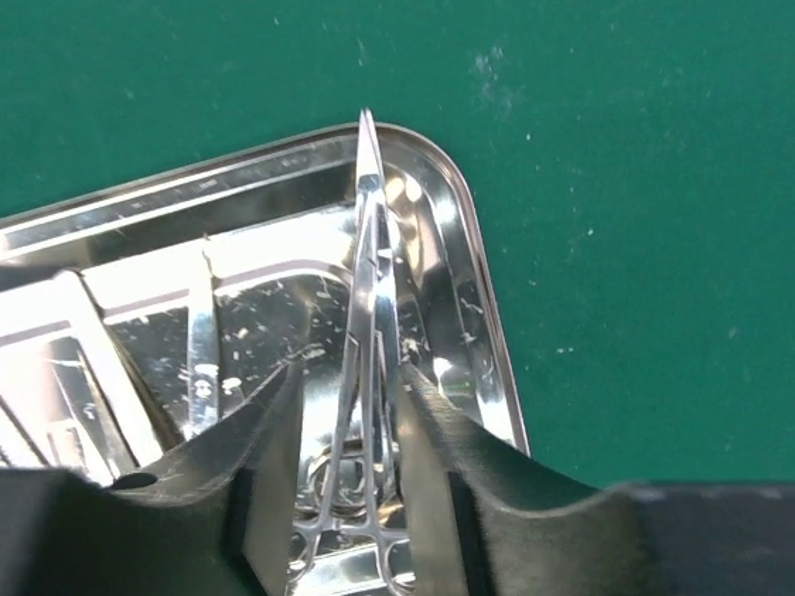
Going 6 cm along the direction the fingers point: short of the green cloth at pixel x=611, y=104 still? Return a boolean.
true
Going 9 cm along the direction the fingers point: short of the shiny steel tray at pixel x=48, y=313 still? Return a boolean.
false
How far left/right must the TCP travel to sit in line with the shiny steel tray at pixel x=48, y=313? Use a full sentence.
I need to move sideways to line up with the shiny steel tray at pixel x=48, y=313, and the move is 10.1 cm left.
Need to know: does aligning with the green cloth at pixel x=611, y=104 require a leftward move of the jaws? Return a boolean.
false
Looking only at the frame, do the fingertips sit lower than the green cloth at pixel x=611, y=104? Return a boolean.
True.
